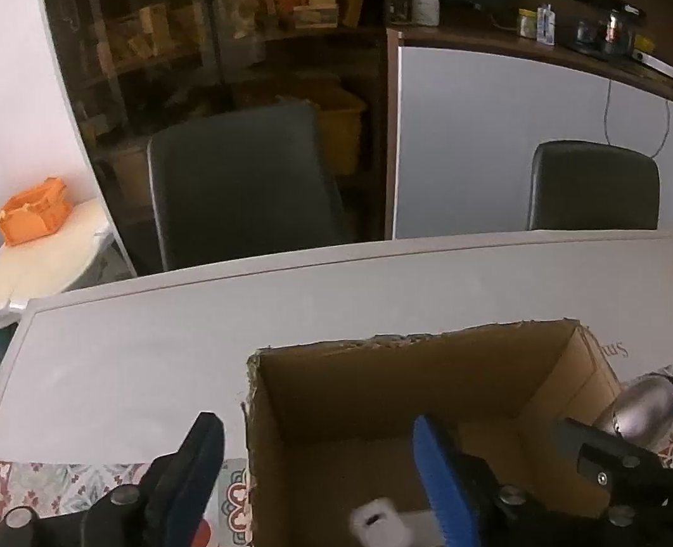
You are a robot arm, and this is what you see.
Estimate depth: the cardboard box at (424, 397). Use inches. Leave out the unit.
11.1
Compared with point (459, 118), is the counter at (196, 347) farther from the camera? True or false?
false
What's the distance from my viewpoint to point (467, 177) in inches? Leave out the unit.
40.2
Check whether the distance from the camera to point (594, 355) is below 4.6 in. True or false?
false
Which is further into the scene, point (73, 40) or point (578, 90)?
point (578, 90)
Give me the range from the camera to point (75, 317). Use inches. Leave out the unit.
18.9
